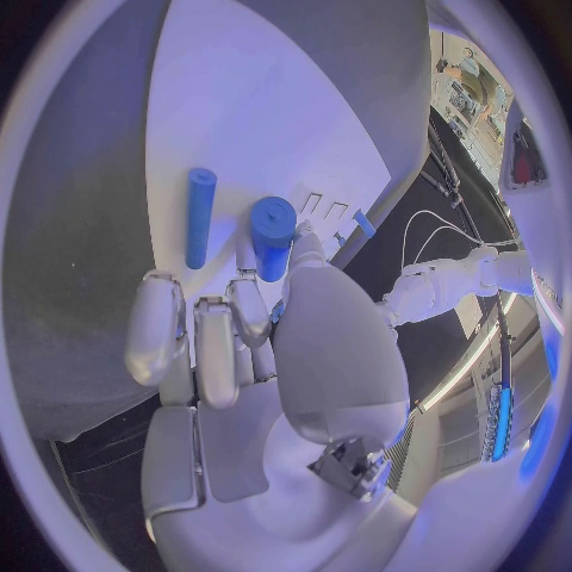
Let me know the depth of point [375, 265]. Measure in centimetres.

about 71.6 centimetres

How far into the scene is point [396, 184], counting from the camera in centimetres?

about 33.6 centimetres

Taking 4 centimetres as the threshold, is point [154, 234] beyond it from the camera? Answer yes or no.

yes

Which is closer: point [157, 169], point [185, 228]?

point [157, 169]

